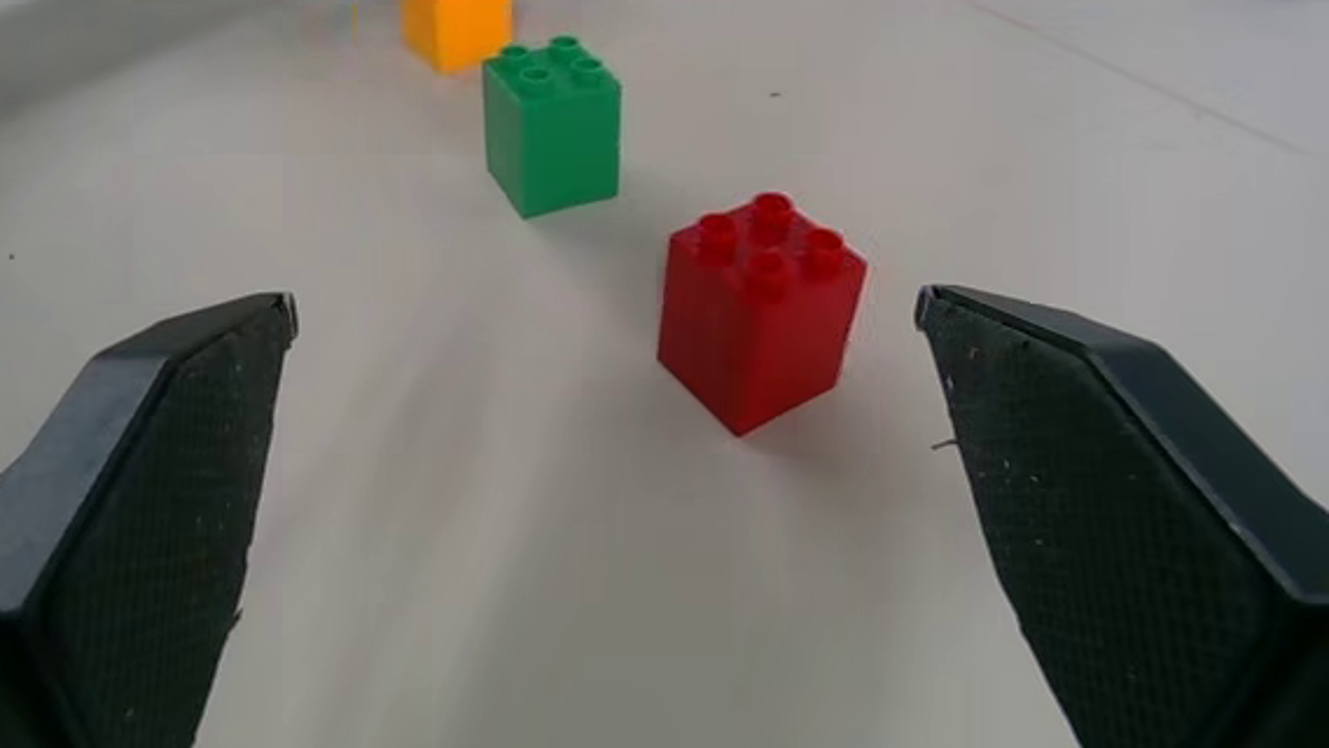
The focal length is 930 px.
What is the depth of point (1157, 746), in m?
0.07
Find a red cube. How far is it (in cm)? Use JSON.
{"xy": [760, 284], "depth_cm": 18.2}
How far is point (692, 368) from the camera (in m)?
0.21
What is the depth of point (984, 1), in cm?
39.3
